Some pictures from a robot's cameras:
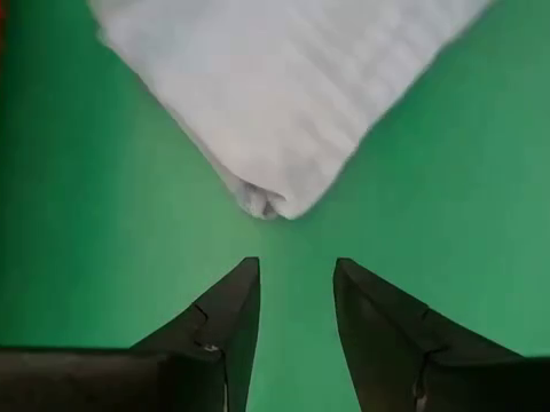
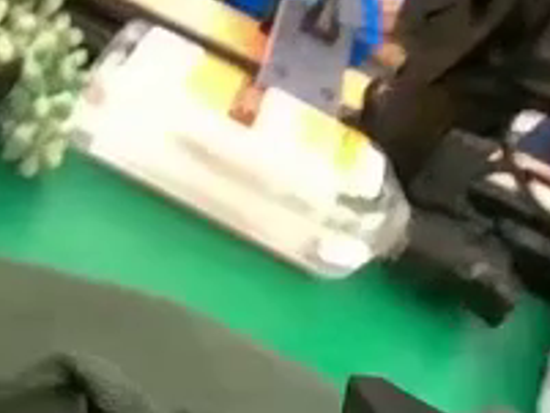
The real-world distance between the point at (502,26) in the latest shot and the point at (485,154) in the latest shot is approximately three inches.
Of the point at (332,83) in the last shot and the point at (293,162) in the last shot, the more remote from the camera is the point at (332,83) in the last shot.
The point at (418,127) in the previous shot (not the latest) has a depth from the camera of fourteen inches.
